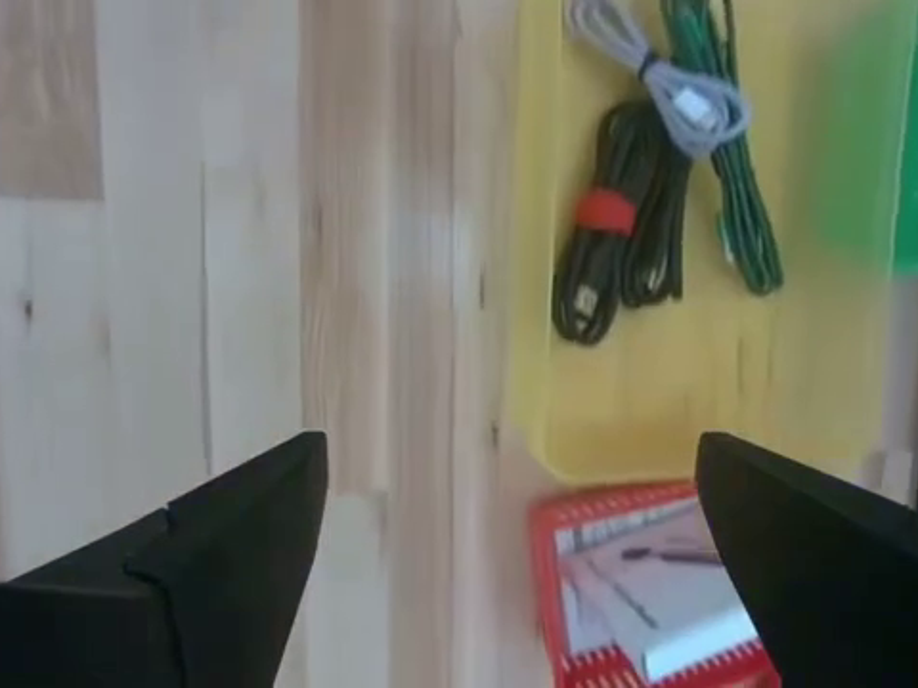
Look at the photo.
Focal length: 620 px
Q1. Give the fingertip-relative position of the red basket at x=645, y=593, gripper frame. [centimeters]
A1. 8cm right; 15cm down; 14cm forward

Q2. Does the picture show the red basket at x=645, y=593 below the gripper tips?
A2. yes

